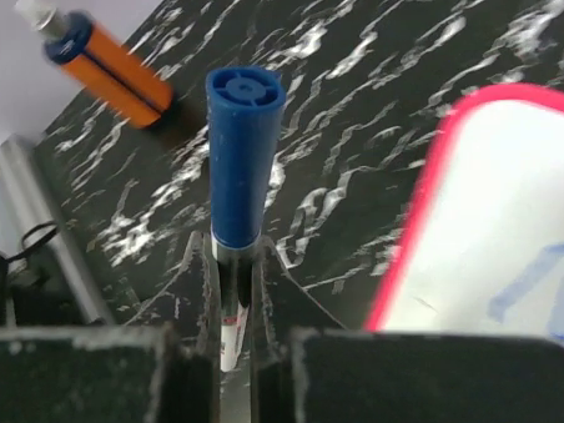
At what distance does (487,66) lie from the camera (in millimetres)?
382

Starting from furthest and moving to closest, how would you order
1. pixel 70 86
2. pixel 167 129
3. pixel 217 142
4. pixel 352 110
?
pixel 70 86, pixel 167 129, pixel 352 110, pixel 217 142

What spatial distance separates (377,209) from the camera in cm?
38.0

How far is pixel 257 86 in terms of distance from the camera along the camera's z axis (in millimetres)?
75

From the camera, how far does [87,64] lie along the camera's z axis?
42.1 centimetres

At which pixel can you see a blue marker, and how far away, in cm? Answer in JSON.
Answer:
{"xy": [243, 149], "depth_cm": 7.9}

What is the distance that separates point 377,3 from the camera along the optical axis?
449mm

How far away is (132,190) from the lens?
1.648 feet

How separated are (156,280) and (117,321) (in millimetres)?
55

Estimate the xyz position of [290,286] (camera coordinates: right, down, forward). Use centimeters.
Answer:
(0.2, 1.6, 10.4)

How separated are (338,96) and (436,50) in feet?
0.286

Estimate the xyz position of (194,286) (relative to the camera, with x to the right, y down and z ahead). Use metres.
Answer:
(-0.019, 0.016, 0.102)

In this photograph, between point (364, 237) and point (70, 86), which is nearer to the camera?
point (364, 237)

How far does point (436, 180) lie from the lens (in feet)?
0.680

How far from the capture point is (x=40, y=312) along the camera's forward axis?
427mm

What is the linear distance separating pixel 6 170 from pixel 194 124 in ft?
0.981

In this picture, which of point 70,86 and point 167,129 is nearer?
point 167,129

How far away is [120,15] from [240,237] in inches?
24.18
